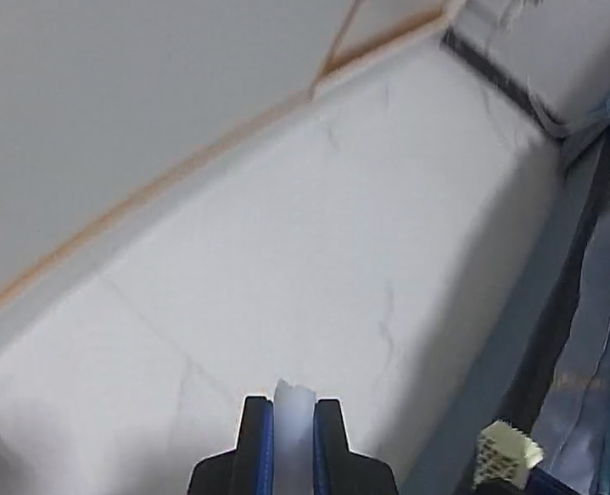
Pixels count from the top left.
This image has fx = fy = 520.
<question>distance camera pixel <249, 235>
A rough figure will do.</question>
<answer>89 cm</answer>
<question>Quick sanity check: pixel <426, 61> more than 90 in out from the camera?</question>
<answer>no</answer>
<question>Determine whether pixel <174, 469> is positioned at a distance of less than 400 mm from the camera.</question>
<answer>no</answer>
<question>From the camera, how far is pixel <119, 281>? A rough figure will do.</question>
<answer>76 cm</answer>
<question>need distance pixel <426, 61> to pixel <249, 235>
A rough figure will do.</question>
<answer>89 cm</answer>
